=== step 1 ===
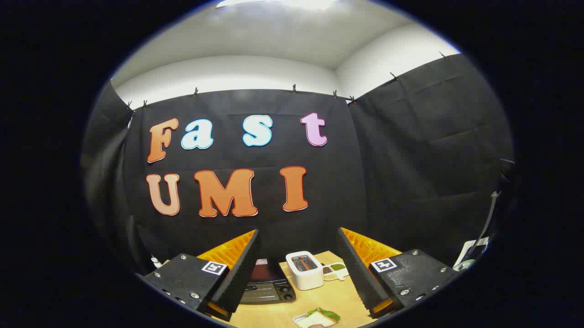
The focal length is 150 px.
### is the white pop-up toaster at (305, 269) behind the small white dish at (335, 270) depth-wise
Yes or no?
No

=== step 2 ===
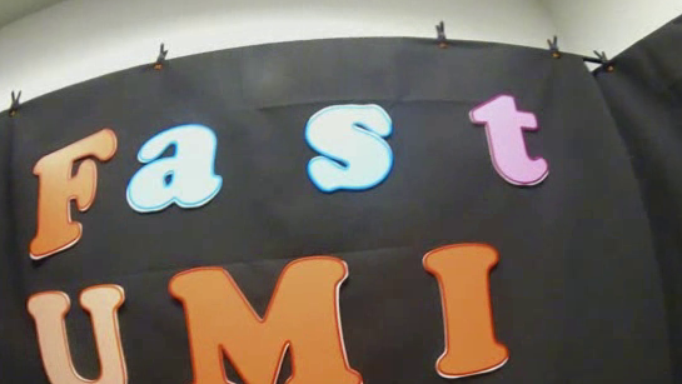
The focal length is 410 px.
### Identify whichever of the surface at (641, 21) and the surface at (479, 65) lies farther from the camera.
The surface at (641, 21) is the more distant one.

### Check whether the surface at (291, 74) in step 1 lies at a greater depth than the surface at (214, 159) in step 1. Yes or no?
Yes

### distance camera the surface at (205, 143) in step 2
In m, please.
0.877 m from the camera.

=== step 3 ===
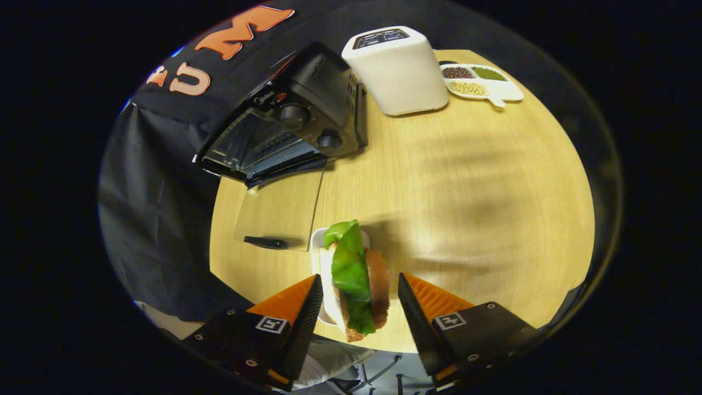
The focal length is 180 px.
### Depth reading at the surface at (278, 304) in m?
Its depth is about 0.090 m.

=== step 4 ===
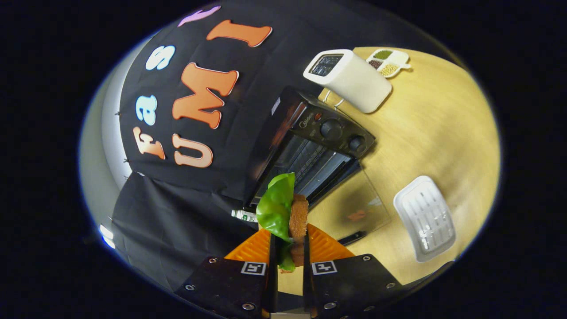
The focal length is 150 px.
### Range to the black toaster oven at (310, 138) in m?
About 0.216 m.

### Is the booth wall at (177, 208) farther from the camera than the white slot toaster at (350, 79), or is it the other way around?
The booth wall, I'd say.

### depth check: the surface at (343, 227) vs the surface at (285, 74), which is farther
Farther: the surface at (285, 74)

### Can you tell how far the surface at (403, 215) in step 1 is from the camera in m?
0.716 m from the camera.

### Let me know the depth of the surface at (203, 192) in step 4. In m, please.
The depth is 0.983 m.

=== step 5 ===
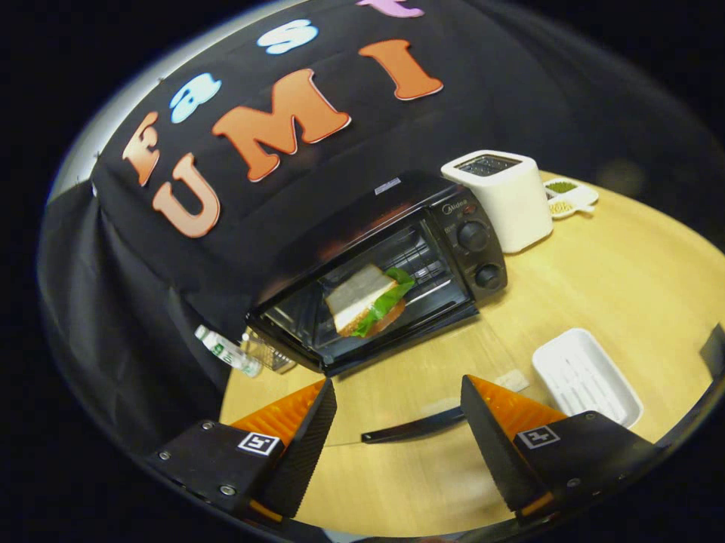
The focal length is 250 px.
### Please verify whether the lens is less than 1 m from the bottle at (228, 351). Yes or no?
Yes

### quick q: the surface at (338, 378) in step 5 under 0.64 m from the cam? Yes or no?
Yes

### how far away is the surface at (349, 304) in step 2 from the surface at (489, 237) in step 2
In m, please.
My estimate is 0.329 m.

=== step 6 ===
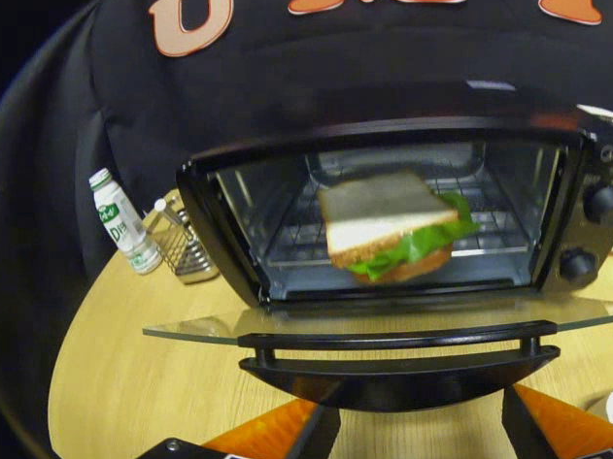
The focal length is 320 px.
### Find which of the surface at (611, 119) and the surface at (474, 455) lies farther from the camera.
Looks like the surface at (611, 119).

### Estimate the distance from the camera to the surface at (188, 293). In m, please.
0.393 m.

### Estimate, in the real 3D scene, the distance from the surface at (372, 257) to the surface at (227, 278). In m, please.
Straight line: 0.141 m.

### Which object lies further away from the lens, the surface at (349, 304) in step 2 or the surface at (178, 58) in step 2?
The farther one is the surface at (178, 58) in step 2.

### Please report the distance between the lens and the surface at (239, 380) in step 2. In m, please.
0.647 m or so.

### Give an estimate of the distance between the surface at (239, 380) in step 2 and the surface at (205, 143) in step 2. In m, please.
About 0.566 m.

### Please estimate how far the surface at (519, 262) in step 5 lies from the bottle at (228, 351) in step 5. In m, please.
Close to 0.617 m.

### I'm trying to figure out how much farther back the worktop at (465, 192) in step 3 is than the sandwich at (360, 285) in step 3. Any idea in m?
Something like 0.092 m.

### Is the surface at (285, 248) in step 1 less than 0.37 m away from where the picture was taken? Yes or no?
No

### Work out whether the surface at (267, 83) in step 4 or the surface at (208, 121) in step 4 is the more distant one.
The surface at (208, 121) in step 4 is further away.

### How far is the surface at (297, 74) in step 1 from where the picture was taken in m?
It's about 1.722 m away.

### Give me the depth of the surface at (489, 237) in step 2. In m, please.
Somewhere near 0.795 m.

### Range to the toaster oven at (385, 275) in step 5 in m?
It's roughly 0.306 m from the lens.

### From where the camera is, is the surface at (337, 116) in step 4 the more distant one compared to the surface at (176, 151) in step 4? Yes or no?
No

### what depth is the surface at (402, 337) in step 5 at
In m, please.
I'd say 0.337 m.

